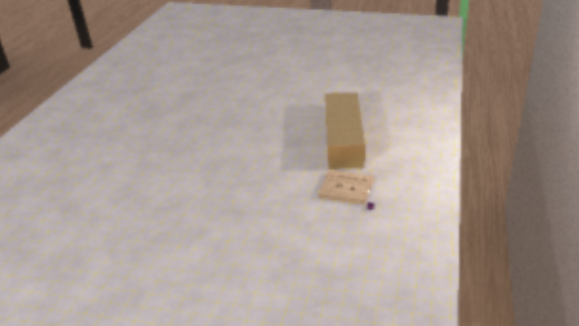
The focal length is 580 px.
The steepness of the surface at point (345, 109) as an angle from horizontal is 0 degrees.
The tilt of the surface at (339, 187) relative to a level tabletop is 1 degree.
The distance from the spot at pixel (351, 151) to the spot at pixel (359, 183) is 8.3 cm.
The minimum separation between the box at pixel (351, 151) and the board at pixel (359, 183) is 1.7 cm.
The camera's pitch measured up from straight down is 56 degrees.
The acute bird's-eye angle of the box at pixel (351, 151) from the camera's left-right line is 88 degrees.
